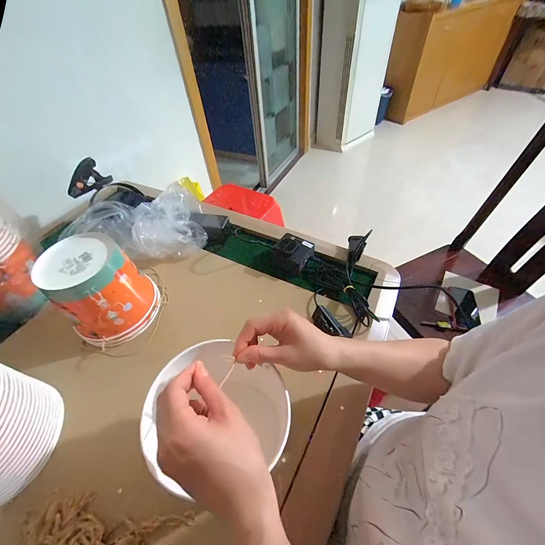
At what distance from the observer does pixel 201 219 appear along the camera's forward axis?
2.139 ft

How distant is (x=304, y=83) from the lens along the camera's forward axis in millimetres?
2167

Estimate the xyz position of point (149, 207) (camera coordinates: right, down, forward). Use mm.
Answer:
(-301, -158, 650)

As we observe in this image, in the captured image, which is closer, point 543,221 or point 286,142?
point 543,221

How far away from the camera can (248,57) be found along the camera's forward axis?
170.1 cm

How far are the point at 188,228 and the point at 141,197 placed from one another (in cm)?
25.2

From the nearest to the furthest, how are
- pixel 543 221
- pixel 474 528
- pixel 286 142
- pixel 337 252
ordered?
pixel 474 528, pixel 337 252, pixel 543 221, pixel 286 142

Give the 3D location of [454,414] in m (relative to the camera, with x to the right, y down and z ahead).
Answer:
(0.181, 0.141, 0.273)

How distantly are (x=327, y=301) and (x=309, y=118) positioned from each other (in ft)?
7.878

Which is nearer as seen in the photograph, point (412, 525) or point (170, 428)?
point (170, 428)

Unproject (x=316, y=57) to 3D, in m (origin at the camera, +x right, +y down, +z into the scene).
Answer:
(0.334, -1.655, 2.055)

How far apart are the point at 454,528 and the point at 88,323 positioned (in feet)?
1.715

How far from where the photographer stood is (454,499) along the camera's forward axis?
216 millimetres

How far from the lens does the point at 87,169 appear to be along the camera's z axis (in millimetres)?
679

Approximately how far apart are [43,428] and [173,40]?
1.312 meters

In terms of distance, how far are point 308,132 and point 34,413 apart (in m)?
2.709

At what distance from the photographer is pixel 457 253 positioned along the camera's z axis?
3.438 feet

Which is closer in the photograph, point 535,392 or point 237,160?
point 535,392

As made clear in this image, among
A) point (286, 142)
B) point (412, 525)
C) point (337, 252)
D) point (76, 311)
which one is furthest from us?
point (286, 142)

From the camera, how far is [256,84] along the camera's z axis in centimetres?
186.4

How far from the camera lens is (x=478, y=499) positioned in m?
0.201

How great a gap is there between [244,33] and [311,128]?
3.411 feet

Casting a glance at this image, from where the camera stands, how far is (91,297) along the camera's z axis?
0.422 metres
